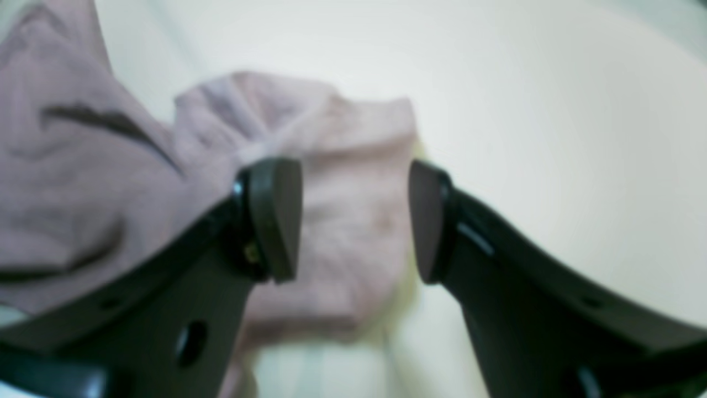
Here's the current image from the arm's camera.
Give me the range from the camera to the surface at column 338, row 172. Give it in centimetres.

25.5

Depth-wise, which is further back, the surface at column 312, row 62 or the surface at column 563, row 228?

surface at column 312, row 62

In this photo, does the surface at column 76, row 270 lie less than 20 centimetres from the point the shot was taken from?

Nope

